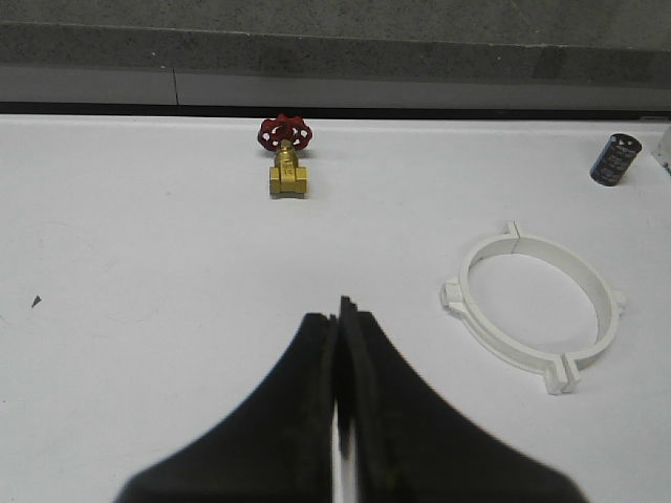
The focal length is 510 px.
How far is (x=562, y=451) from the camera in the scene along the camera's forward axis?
337mm

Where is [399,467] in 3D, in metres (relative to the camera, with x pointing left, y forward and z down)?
(-0.008, 0.062, 0.029)

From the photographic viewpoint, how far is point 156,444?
315mm

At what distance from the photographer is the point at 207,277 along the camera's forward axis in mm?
403

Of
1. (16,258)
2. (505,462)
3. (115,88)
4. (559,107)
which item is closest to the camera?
(505,462)

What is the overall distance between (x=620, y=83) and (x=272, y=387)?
0.611m

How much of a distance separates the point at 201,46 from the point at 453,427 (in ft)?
1.554

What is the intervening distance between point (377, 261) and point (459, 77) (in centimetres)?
23.0

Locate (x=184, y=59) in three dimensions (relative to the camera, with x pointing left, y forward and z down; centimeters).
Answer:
(14.4, 48.8, -16.0)

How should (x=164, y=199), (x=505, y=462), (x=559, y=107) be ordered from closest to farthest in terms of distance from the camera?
(x=505, y=462)
(x=164, y=199)
(x=559, y=107)

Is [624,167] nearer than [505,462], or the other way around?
[505,462]

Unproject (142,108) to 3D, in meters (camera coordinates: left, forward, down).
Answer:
(0.201, 0.535, -0.124)

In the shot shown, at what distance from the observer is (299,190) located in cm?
46.7

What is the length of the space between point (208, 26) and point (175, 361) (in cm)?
30.3

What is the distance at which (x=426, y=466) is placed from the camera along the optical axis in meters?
0.063

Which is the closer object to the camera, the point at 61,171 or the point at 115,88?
the point at 61,171

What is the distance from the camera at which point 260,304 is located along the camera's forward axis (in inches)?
15.39

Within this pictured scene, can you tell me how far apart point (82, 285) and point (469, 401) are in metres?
0.293

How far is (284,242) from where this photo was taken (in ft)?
1.429

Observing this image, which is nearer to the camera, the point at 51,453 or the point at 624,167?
the point at 51,453

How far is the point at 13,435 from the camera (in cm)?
31.1

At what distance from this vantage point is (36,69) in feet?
1.588

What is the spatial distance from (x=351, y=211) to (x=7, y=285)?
0.907ft
